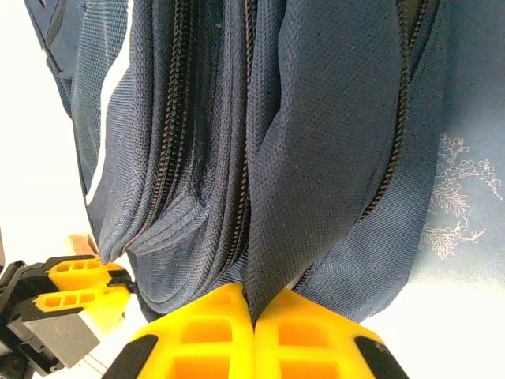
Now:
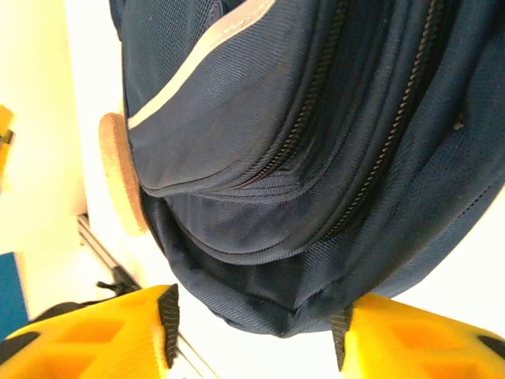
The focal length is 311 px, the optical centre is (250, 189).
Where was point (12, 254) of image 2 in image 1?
out of view
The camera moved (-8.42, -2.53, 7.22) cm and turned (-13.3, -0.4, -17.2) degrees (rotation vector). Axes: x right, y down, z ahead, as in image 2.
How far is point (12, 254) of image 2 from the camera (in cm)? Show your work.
Same point in image 1: out of view, so can't triangulate
Depth by eye ≈ 61.9 cm
